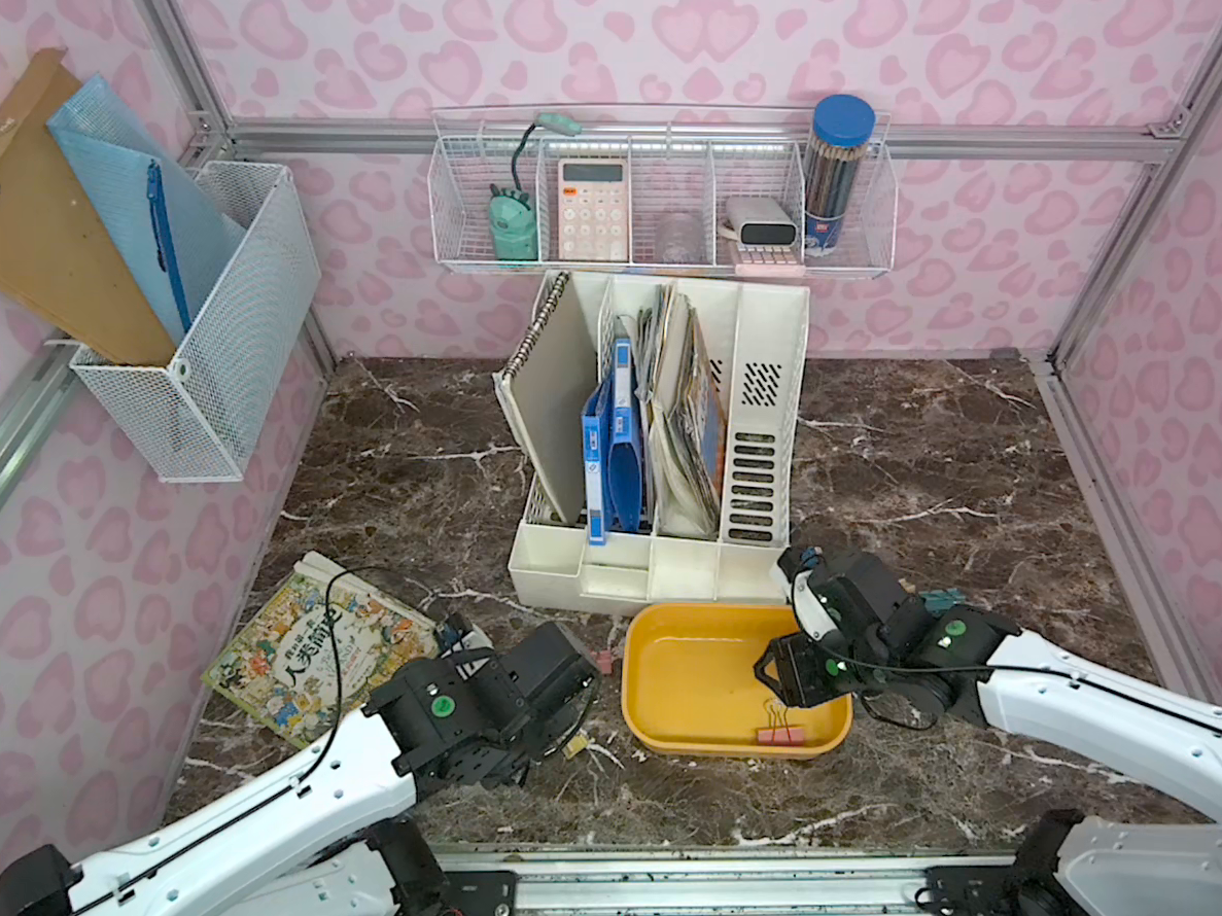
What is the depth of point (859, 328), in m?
1.24
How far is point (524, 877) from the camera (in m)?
0.79
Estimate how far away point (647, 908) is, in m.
0.76
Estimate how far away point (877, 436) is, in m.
1.14
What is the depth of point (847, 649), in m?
0.70
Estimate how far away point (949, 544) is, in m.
1.01
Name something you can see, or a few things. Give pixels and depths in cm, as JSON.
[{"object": "pink white calculator", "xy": [592, 207], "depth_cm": 96.8}, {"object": "green desk lamp", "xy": [513, 220], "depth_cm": 92.4}, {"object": "white digital clock", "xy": [758, 225], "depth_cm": 90.1}, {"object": "clear glass jar", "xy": [678, 237], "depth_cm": 97.2}, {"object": "grey spiral notebook", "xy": [544, 378], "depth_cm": 83.1}]
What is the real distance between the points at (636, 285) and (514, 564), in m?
0.37
